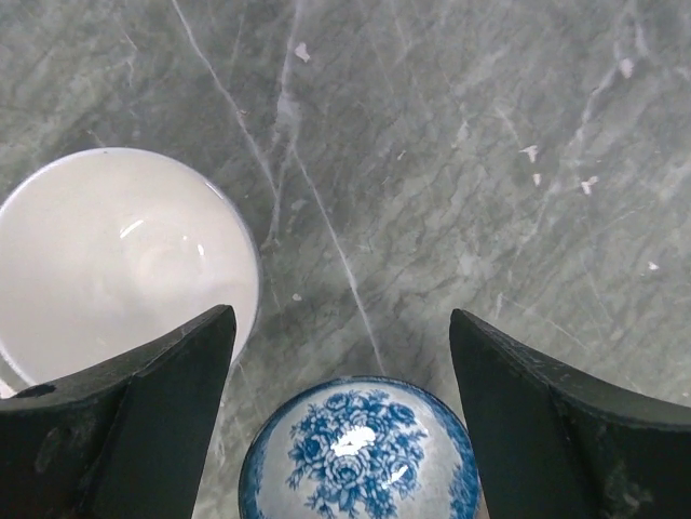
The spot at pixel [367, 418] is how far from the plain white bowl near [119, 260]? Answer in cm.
16.4 cm
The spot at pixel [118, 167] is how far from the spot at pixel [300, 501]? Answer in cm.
20.0 cm
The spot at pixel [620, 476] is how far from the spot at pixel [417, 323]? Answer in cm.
19.6 cm
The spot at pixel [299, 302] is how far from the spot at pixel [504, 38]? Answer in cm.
19.8 cm
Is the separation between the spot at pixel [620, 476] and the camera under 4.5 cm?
nope
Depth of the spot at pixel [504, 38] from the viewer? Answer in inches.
9.7 in
